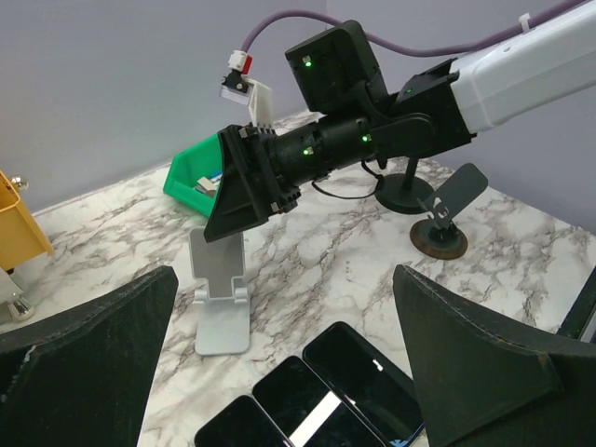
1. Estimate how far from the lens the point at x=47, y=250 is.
It's 42.2 cm away.
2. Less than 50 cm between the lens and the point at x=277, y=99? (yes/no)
No
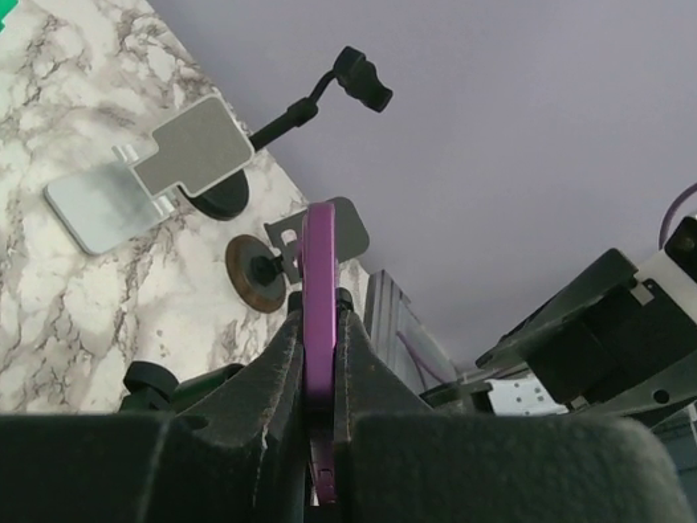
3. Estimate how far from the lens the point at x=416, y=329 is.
It's 92.9 cm away.
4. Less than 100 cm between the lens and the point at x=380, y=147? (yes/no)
Yes
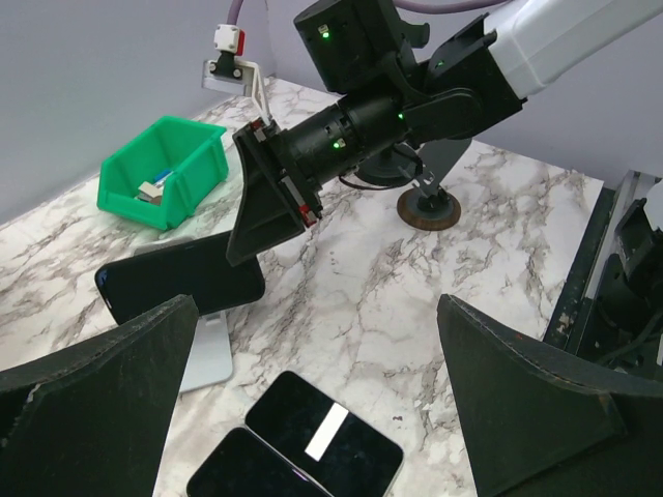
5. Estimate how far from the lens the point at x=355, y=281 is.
It's 51.6 cm away.
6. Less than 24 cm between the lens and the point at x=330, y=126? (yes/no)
No
